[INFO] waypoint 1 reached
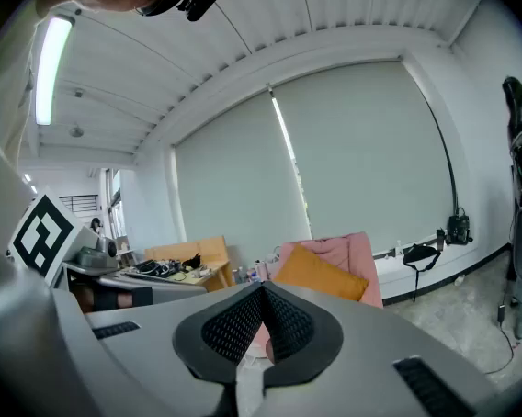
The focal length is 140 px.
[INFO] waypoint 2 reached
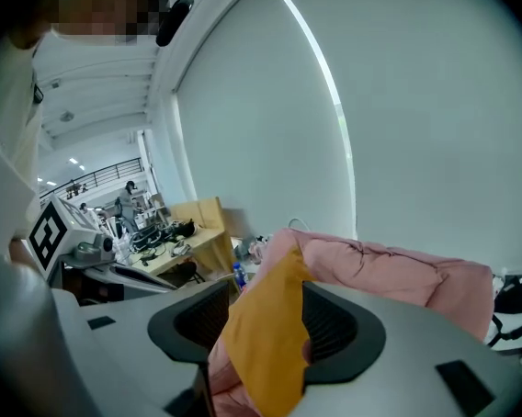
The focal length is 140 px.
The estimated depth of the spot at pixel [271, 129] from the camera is 2.5 feet.
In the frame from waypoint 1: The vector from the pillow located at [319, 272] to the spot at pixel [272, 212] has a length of 2.8 feet.
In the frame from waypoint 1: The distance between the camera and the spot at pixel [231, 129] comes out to 5.1 feet.
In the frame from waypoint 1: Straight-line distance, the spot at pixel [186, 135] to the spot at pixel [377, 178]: 8.0 feet.
